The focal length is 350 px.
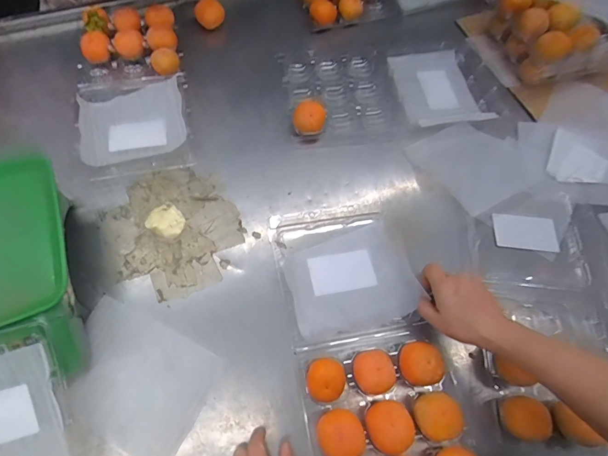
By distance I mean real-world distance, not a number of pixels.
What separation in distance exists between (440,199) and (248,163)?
331 millimetres

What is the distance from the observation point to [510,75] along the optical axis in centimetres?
74.3

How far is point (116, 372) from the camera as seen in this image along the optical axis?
45.1cm

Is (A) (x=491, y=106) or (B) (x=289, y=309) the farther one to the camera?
(A) (x=491, y=106)

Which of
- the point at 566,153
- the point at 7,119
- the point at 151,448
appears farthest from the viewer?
the point at 566,153

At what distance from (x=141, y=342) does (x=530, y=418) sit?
52.6 centimetres

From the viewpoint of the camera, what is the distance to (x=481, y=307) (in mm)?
449

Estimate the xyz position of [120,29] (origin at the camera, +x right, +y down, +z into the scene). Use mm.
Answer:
(-368, -397, 668)

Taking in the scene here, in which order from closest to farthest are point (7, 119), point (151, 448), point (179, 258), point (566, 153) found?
point (151, 448)
point (179, 258)
point (7, 119)
point (566, 153)

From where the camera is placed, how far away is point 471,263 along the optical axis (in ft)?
1.90

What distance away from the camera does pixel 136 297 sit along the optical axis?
49.7 centimetres

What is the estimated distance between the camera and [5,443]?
0.38 metres

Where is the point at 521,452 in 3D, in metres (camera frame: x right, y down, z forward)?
(0.278, 0.290, 0.485)

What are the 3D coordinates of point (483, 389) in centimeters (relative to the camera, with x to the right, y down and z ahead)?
(24.6, 22.4, 51.6)

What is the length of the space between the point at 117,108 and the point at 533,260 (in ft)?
2.49

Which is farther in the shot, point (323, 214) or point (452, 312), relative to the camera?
point (323, 214)

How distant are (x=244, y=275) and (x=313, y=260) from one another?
0.11 meters

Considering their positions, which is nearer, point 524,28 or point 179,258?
point 179,258

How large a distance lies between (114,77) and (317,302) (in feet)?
1.87

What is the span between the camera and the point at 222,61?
2.273ft

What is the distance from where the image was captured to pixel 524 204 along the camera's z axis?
2.103 feet

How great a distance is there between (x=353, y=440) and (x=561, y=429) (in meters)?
0.28

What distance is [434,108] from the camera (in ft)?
2.28
